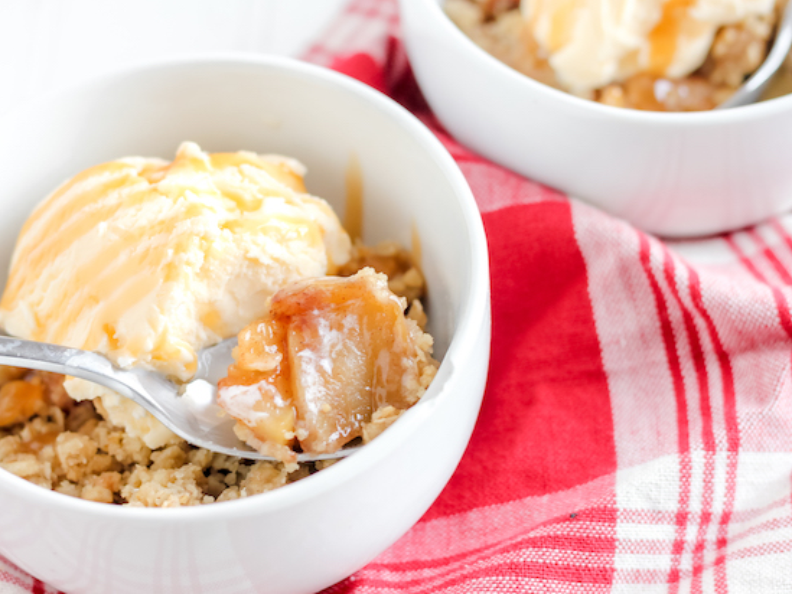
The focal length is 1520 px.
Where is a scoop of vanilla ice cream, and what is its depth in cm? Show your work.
Position in the image: (165, 261)
Opposite edges: (0, 325), (323, 201)
Size in pixels = √((323 − 0)² + (325 − 201)²) = 346 px
Actual size ≈ 7.0 cm
Distance from the camera = focal length × actual size / size in pixels = 1520 × 7.0 / 346 = 30.8 cm
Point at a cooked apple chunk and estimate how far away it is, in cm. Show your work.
Position in the image: (326, 366)
Opposite edges: (231, 415), (419, 306)
Size in pixels = √((419 − 231)² + (415 − 306)²) = 217 px
Actual size ≈ 4.1 cm
Distance from the camera = focal length × actual size / size in pixels = 1520 × 4.1 / 217 = 28.7 cm
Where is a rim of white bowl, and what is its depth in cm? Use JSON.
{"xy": [287, 490], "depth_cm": 26.3}
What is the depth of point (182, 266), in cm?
29.7
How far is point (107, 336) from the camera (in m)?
0.29
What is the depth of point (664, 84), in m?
0.36
